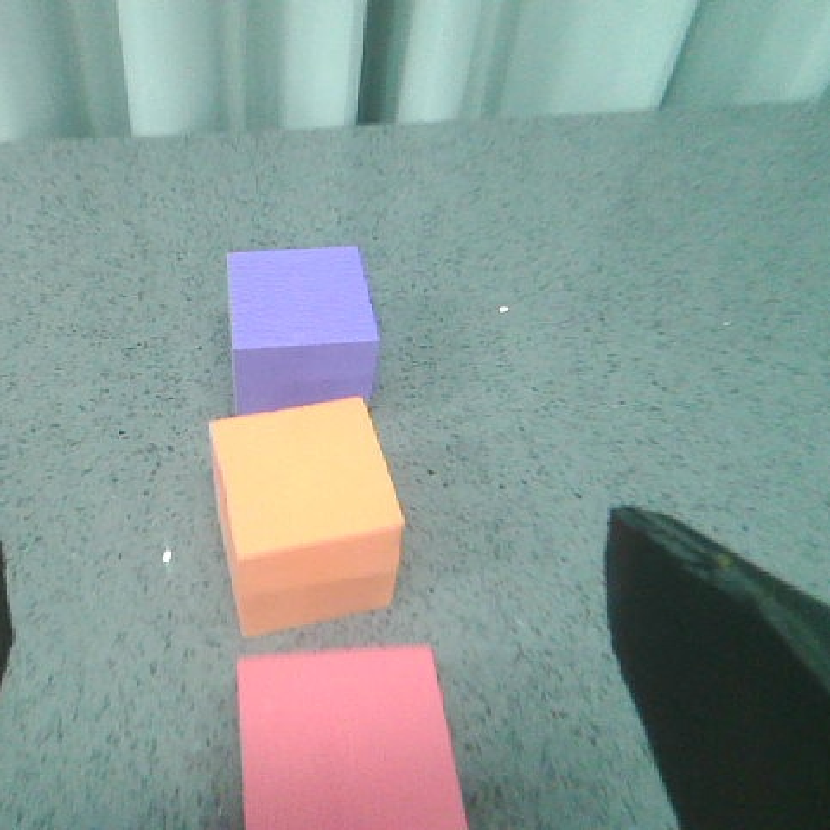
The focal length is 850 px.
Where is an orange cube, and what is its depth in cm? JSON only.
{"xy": [308, 502], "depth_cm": 29.1}
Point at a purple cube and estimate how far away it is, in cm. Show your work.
Location: (305, 332)
Opposite edges: (232, 333), (375, 324)
Size in pixels = √((375 - 232)² + (333 - 324)²) = 143 px
Real size ≈ 5.9 cm
Distance = focal length · real size / size in pixels = 850 · 5.9 / 143 = 35.1 cm
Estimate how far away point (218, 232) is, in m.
0.480
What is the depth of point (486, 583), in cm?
34.3
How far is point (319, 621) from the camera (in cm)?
32.7
